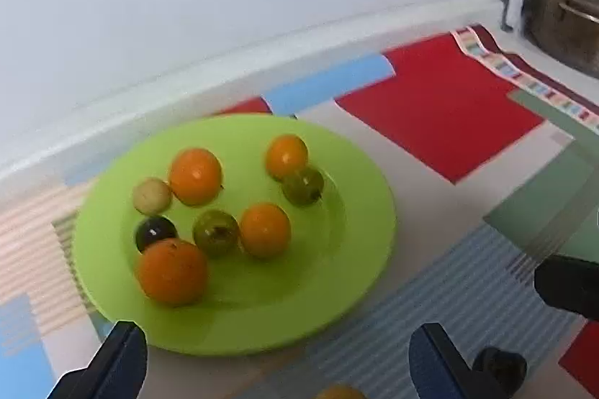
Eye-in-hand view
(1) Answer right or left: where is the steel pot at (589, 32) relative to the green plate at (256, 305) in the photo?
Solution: right
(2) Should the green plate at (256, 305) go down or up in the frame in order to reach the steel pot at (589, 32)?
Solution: up
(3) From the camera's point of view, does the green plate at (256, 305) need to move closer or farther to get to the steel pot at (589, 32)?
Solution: farther
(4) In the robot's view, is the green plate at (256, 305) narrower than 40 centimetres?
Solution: yes
